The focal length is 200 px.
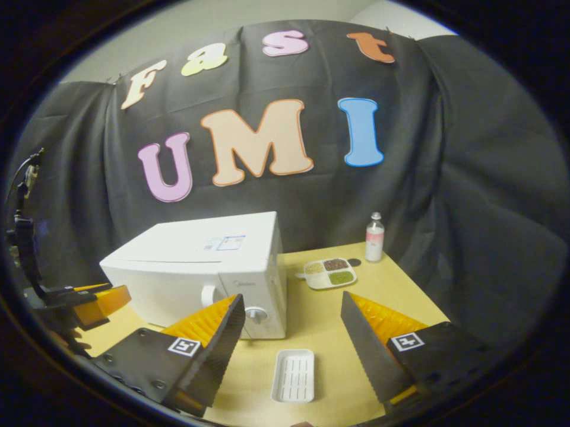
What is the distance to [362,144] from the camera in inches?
23.52

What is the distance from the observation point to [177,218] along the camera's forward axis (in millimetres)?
722

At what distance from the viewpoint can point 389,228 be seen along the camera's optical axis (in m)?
0.715

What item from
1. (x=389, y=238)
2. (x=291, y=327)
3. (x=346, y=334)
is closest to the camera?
(x=346, y=334)

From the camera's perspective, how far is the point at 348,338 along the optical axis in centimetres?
32.0

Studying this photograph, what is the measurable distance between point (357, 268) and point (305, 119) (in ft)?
1.936

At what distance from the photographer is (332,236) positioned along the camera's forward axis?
2.399ft

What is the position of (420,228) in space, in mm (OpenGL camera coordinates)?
(627, -74, -725)

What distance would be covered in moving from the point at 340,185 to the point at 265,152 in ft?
0.957

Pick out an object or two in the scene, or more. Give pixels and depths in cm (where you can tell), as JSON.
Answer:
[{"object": "empty white slotted tray", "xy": [294, 375]}, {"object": "small dark disc", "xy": [354, 262], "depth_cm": 61.6}, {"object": "food tray", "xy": [328, 273], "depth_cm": 57.1}]

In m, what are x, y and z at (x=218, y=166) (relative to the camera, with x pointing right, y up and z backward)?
(-0.233, 0.189, -0.631)

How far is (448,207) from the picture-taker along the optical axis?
2.002 ft

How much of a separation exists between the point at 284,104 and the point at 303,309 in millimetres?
713

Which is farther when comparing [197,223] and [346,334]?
[197,223]

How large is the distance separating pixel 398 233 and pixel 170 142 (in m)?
1.038

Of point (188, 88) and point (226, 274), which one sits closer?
point (226, 274)

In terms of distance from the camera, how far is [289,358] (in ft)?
0.905

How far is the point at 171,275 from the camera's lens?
271 mm
